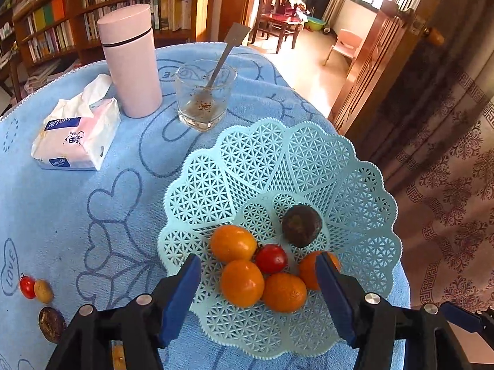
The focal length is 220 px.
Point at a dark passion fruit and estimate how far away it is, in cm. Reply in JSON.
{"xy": [301, 225], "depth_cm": 19.3}
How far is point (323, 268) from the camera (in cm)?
10.4
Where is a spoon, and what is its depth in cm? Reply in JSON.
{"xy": [204, 96], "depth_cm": 21.1}
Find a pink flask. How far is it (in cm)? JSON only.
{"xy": [131, 61], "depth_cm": 17.6}
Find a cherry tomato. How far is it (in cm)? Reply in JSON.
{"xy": [271, 259], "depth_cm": 17.9}
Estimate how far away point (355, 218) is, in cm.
20.7
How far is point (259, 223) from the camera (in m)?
0.215
